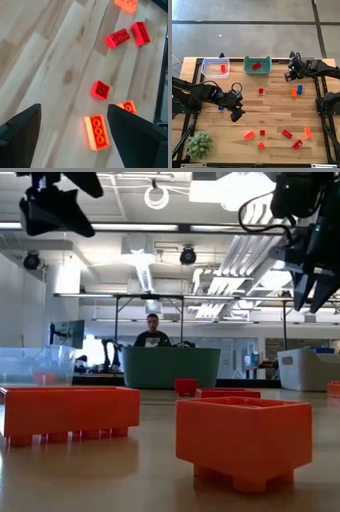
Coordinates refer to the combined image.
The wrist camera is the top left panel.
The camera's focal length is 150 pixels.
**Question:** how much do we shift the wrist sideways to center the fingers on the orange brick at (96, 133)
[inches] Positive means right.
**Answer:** +2

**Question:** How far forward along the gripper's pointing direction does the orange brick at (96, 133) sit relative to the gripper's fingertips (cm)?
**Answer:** 14

